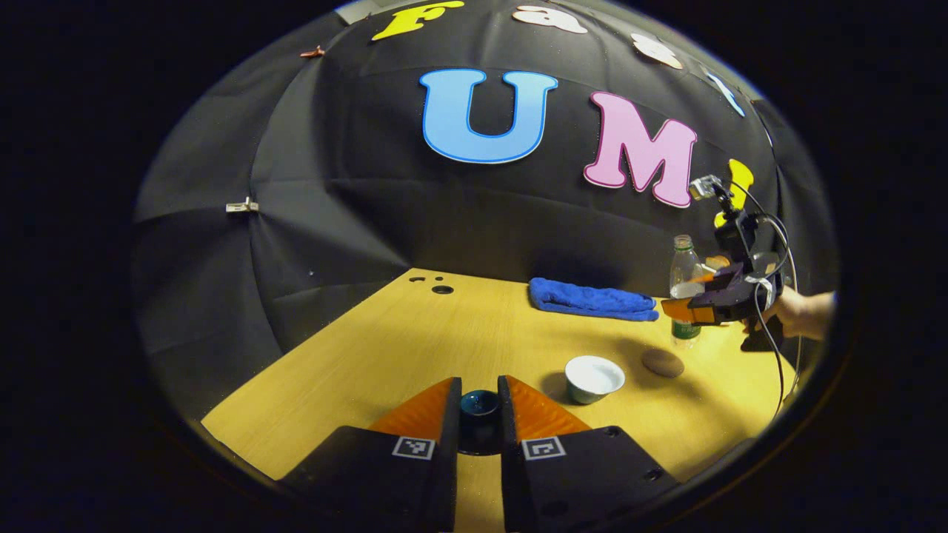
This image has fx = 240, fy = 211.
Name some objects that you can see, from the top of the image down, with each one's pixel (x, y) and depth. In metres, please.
1. blue letter U: [447, 130], 0.481 m
2. blue towel: [546, 295], 0.566 m
3. brown oval object: [662, 363], 0.310 m
4. white bowl: [589, 378], 0.265 m

